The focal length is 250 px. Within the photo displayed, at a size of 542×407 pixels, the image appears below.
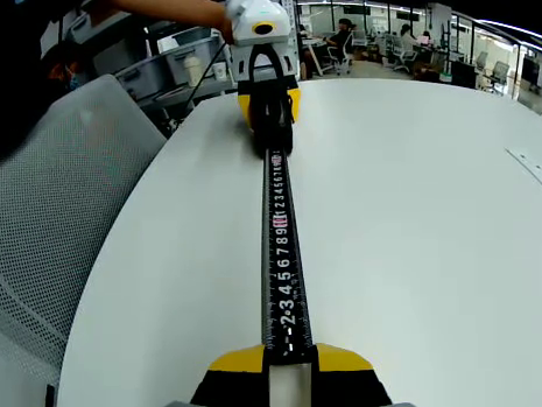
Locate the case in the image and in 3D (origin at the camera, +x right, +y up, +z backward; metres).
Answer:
(269,126), at (-0.002, 0.088, -0.273)

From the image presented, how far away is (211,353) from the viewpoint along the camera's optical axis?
12.8 centimetres

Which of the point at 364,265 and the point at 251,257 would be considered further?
the point at 251,257

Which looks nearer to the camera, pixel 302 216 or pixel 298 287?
pixel 298 287

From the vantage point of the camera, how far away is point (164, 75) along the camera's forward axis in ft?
4.213

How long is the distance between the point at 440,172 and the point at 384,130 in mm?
118

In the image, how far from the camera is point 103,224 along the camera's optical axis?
11.47 inches

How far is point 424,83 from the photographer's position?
0.576 m

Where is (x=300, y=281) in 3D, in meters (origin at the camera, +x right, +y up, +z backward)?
(0.018, -0.048, -0.147)

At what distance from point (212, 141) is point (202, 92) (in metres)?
0.847

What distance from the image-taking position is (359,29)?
4.381 meters

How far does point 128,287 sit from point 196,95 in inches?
43.06

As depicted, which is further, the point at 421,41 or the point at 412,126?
the point at 421,41

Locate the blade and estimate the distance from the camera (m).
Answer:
(280,268), 0.156 m

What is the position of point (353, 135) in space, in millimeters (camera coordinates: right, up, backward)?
(111, 95, -315)

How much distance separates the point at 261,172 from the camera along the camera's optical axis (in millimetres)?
274

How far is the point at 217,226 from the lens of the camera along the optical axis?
216mm

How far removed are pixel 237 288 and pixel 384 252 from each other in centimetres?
11.0

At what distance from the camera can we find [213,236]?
0.680 feet
